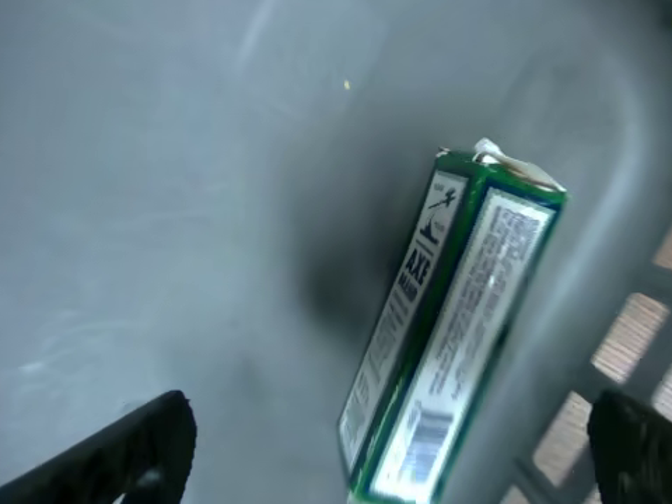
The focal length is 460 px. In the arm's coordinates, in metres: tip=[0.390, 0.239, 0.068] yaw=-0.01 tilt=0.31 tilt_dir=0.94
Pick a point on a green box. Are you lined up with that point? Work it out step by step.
Green box: pixel (494, 200)
Spot straight below the gripper: (376, 370)
Error right in the picture ≈ 0.025 m
Error up in the picture ≈ 0.043 m
Picture right, in the arm's axes = (cos(yaw), sin(yaw)) = (cos(-0.01), sin(-0.01)) = (1.000, -0.010)
Picture up, in the arm's axes = (-sin(yaw), cos(yaw)) = (0.010, 1.000)
Move = error right × picture right + error up × picture up = 0.025 × (1.000, -0.010) + 0.043 × (0.010, 1.000) = (0.025, 0.043) m
Target = tip + move = (0.390, 0.239) + (0.025, 0.043) = (0.415, 0.282) m
Length of the move = √(0.025² + 0.043²) = 0.050 m
Lined up (within 0.02 m)? 0.050 ≥ 0.02, so no
